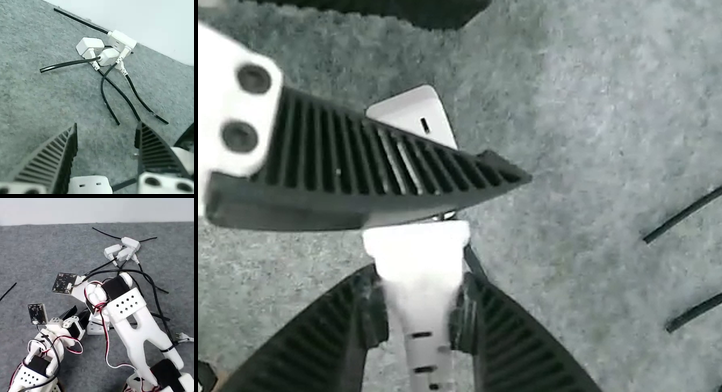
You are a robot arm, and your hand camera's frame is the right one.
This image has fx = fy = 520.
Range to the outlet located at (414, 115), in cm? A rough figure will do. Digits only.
20
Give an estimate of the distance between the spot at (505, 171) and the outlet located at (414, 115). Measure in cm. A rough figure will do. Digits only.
9
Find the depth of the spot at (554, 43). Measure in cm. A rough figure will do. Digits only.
22
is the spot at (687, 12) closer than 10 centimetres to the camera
nope
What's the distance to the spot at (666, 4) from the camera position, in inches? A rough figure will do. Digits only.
9
